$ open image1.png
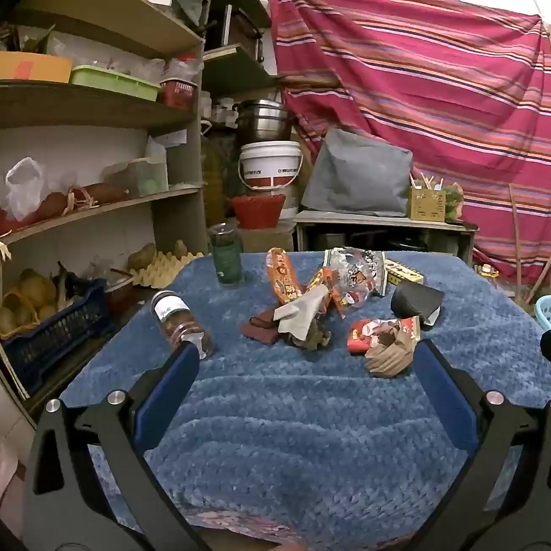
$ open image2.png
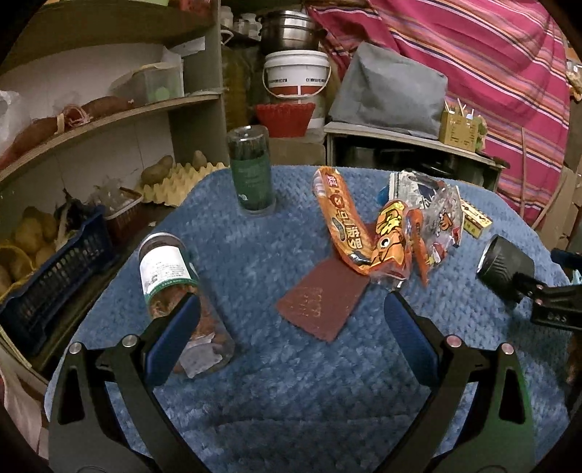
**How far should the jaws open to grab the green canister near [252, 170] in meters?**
0.055m

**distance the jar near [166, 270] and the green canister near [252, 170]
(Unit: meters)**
0.172m

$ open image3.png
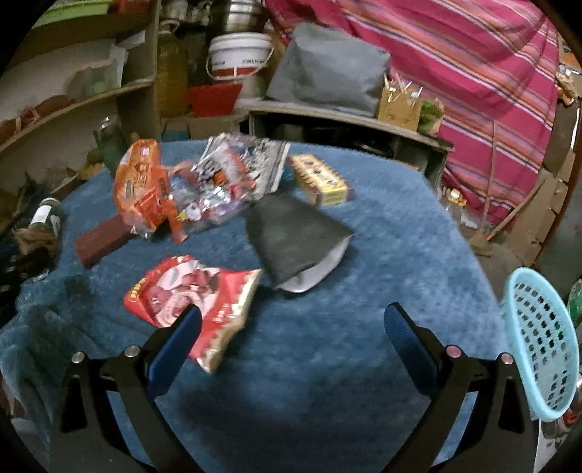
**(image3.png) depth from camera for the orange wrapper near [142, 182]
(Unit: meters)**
0.246m

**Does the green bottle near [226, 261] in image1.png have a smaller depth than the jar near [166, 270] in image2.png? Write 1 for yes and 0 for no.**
0

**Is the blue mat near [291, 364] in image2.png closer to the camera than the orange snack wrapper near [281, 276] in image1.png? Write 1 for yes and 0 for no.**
1

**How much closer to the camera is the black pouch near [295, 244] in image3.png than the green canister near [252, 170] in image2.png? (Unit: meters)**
0.115m

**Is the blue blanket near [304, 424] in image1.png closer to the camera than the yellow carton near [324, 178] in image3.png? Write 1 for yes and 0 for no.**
1

